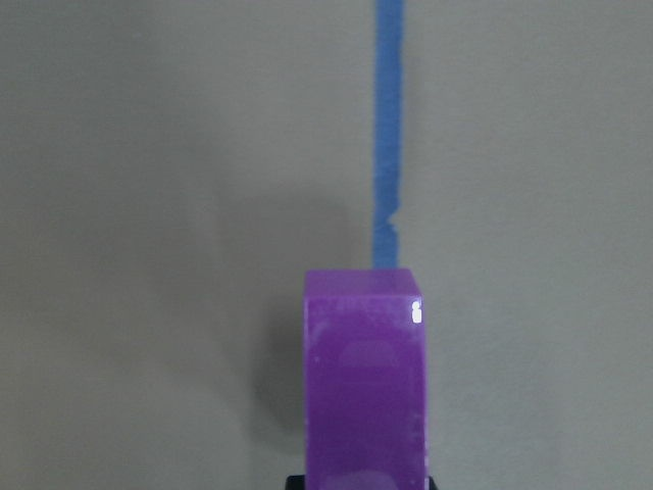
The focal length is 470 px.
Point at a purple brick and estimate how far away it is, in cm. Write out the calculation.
Location: (363, 326)
Edge pixels: (305, 380), (425, 379)
Size in the image = sqrt((425 - 305)^2 + (380 - 379)^2) = 120 px
Physical size ≈ 3.1 cm
Depth = focal length * physical size / size in the image = 470 * 3.1 / 120 = 12.1 cm
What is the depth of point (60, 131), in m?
0.16
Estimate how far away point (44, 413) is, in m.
0.18
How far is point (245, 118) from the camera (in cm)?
16.6
